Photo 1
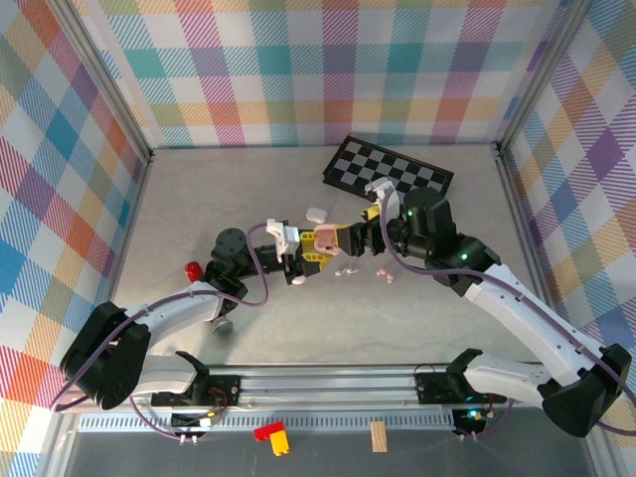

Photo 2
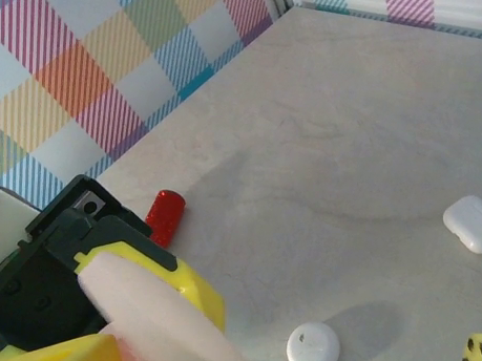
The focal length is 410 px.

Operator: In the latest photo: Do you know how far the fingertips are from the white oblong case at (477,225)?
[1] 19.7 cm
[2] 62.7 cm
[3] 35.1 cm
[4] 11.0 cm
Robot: 3
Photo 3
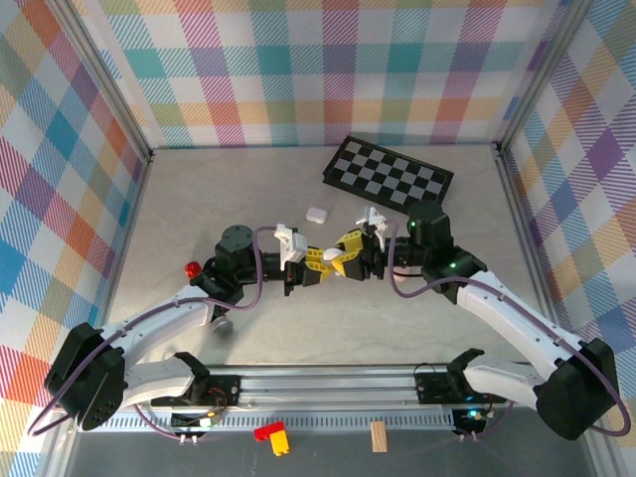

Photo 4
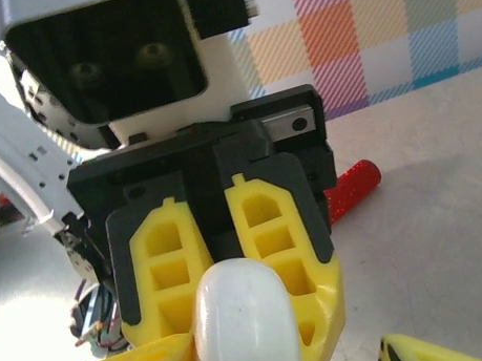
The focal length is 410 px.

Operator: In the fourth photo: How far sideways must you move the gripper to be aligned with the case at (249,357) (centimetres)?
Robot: Left: 0.8 cm.
